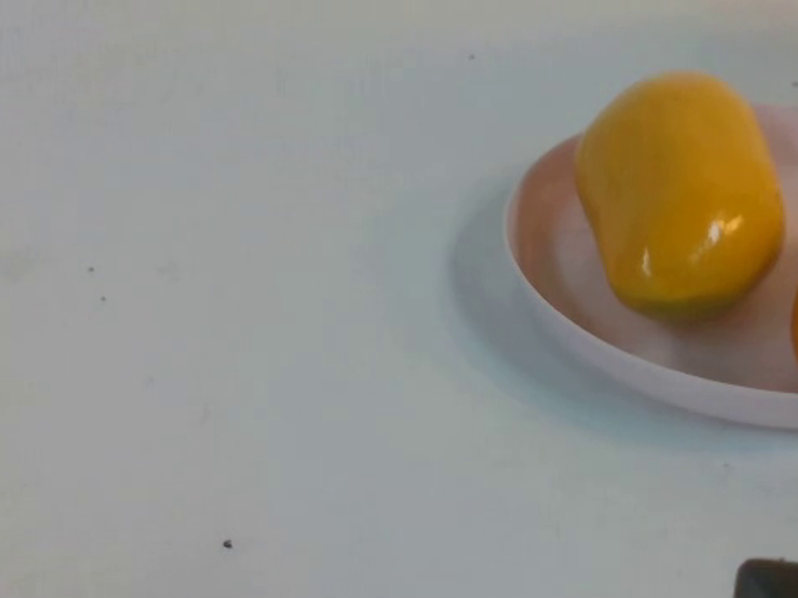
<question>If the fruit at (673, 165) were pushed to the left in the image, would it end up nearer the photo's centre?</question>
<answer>Yes</answer>
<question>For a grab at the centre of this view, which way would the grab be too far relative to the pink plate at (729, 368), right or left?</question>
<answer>Left</answer>
